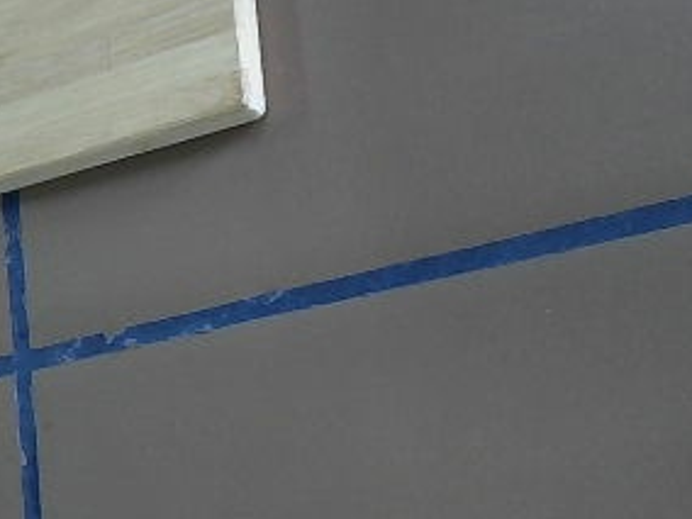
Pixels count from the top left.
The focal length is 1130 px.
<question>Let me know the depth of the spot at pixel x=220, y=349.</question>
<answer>0.479 metres.</answer>
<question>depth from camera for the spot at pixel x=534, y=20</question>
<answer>0.445 metres.</answer>
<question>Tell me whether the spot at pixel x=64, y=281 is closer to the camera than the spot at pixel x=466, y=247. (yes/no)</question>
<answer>No.</answer>
